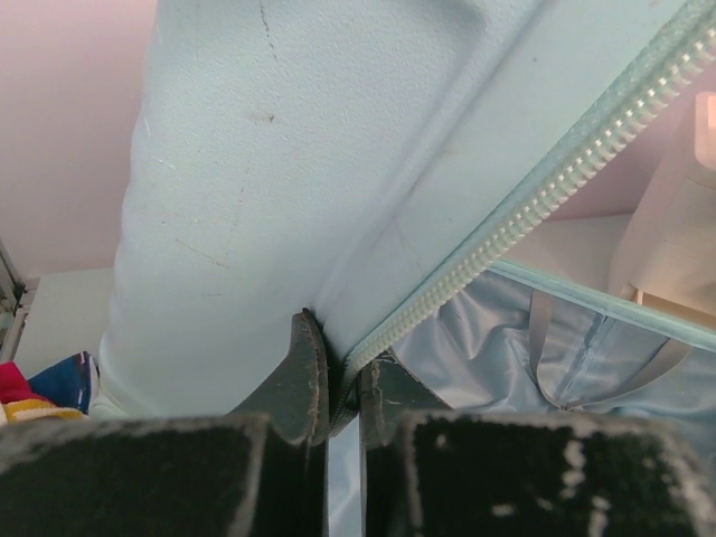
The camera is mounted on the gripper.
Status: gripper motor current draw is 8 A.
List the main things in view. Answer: A pale blue flap with a zipper, a shiny lining with straps, a colourful fabric item, a pale plastic object and dark gripper fingers are in view.
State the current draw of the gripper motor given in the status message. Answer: 8 A
Can you tell how far the zip teeth seen at (573, 168) is from the camera? A rough figure will do. Answer: approximately 3in
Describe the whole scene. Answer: A dark two-fingered gripper is at the edge of a pale blue zippered flap, which looks like the lid of a soft case. Behind it is an open interior with a shiny blue-grey lining and straps. A colourful fabric item sits at the left, and a pale plastic object stands on a white surface at the right.
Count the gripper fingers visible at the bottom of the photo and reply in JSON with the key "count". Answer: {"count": 2}
Depth of point (653, 320) from the viewer? A rough figure will do. Answer: approximately 20in
With point (178, 219) as zero, what's the depth of point (680, 129)? A rough figure will do. Answer: approximately 19in
